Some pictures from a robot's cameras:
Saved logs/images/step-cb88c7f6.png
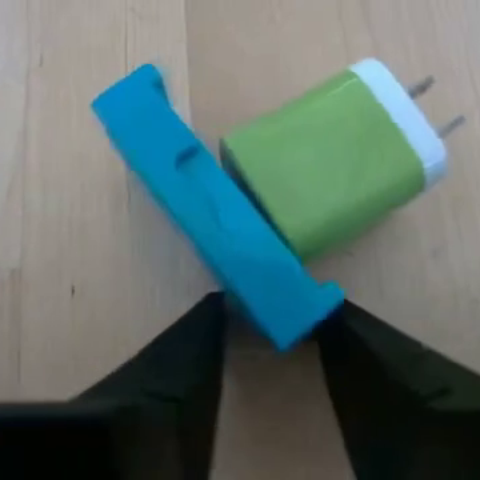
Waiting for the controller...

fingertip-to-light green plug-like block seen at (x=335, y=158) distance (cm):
4.3
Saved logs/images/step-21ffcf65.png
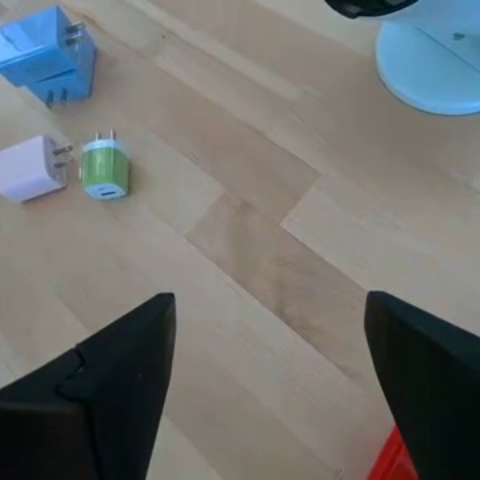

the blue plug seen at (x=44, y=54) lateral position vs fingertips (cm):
left 15.5
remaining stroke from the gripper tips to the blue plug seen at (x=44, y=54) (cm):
25.5
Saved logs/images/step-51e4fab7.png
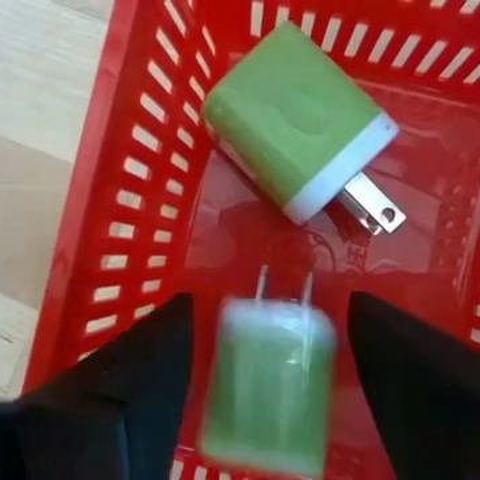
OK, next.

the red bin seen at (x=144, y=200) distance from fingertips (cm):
4.3
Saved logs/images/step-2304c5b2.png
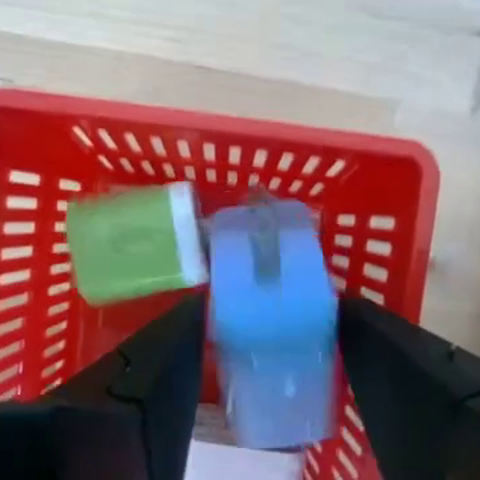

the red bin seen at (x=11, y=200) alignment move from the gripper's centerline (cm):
left 7.1 and up 2.5
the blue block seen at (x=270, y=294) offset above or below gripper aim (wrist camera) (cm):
up 0.7
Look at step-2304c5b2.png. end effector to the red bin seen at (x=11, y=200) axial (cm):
1.6
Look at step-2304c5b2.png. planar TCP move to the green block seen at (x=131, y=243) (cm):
left 4.0 and up 1.1
